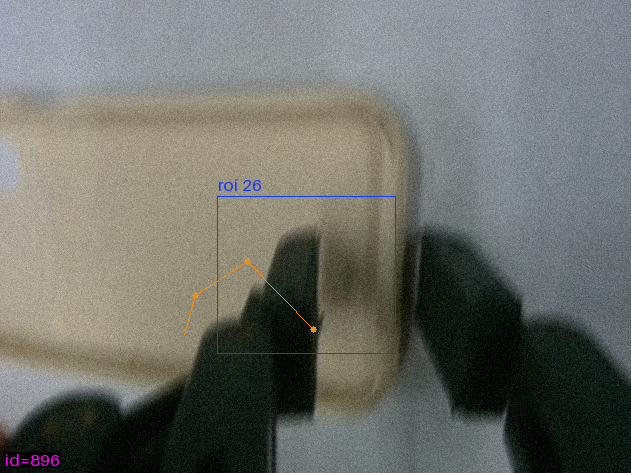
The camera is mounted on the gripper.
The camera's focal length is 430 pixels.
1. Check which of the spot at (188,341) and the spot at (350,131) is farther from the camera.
spot at (188,341)
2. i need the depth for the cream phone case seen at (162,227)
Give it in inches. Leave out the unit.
4.9
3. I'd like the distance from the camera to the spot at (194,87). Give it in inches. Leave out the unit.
4.5
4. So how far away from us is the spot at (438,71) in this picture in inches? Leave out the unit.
3.8
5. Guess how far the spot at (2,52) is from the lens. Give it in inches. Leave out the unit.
5.1
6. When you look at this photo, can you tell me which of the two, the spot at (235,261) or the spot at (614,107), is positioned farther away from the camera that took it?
spot at (235,261)
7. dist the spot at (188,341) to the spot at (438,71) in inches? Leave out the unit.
4.0
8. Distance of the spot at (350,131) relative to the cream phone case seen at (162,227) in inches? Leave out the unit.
2.4
